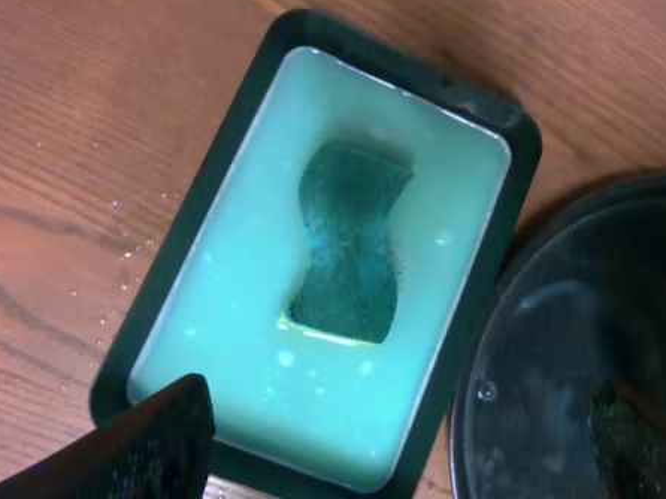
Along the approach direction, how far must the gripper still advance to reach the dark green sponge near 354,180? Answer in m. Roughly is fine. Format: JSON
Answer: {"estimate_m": 0.22}
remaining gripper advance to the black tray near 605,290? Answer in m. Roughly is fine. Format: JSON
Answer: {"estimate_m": 0.23}
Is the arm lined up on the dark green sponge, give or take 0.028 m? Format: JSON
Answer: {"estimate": false}
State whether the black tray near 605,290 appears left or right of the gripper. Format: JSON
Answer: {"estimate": "right"}
